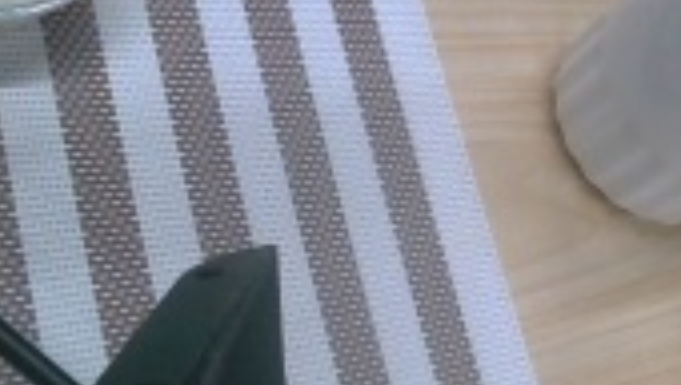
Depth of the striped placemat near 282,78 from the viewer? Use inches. Maybe 8.2 in.
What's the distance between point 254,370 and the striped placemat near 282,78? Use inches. Just about 5.0 in.
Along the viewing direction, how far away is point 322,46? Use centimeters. The depth is 21.6 cm.
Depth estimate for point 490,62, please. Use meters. I'd say 0.234 m.
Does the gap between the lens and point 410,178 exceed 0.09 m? yes
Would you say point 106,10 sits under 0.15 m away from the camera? no
